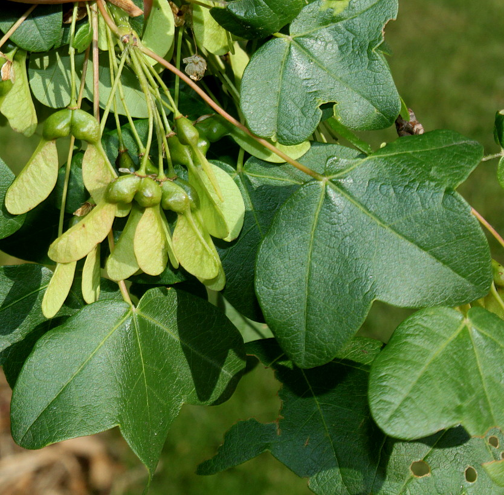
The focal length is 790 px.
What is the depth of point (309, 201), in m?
0.160
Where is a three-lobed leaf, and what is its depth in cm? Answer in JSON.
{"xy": [127, 372], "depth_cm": 16.5}
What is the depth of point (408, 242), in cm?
15.6
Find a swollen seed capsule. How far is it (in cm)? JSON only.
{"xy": [122, 189], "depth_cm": 15.1}
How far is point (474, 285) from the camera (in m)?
0.156
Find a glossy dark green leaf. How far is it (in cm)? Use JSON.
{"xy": [371, 241], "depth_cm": 15.7}
